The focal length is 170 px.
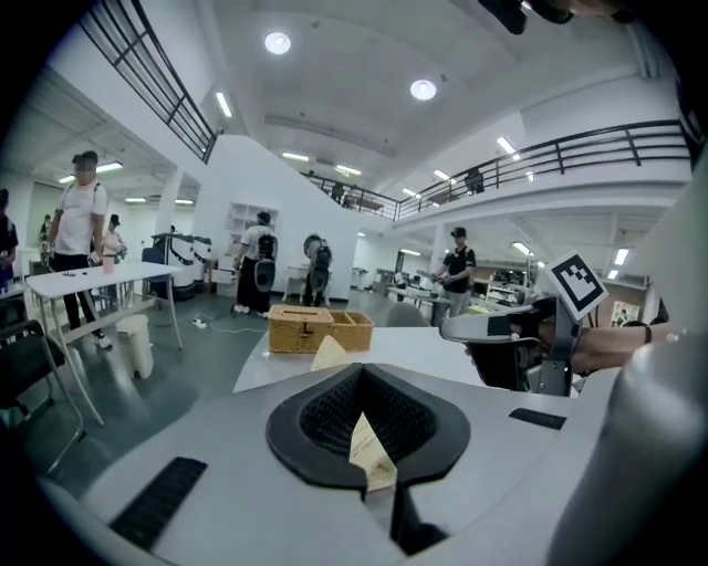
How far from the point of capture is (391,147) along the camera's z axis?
573.9 cm

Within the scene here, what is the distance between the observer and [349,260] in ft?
13.693

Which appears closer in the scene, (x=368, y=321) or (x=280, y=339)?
(x=280, y=339)

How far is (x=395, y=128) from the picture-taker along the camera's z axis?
4.659 m

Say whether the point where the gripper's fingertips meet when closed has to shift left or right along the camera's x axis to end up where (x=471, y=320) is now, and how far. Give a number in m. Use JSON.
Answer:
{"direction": "right", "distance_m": 0.113}

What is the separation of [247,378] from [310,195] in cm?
407.3

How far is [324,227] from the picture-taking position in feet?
12.538

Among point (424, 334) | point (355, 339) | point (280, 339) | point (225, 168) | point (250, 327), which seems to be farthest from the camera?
point (225, 168)

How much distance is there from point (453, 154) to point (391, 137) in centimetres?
245.6

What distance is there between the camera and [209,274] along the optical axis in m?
2.556

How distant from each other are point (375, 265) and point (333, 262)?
10.737 ft

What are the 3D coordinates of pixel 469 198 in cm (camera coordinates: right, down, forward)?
(226.9, -172.7, 289.0)

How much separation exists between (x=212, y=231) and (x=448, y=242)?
560.1 centimetres

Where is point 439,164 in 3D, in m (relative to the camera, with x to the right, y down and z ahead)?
(2.944, -4.338, 5.076)

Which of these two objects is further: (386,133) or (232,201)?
(386,133)

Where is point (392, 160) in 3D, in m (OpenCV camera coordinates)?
(1.464, -5.448, 6.508)

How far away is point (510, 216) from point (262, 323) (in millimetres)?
4399

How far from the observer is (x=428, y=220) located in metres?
4.202

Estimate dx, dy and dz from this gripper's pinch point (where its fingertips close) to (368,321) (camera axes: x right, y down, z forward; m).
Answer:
(0.024, 0.078, 0.441)

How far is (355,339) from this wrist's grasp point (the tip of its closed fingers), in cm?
40.2

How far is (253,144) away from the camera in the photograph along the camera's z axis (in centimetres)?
287.3

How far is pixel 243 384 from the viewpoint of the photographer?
26.8 cm

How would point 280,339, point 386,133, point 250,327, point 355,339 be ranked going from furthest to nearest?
point 386,133 > point 250,327 > point 355,339 > point 280,339

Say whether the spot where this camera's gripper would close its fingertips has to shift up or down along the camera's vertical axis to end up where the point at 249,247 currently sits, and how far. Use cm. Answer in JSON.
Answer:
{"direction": "up", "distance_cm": 55.6}

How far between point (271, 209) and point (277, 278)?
1510 millimetres

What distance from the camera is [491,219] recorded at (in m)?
2.685

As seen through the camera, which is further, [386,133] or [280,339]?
[386,133]
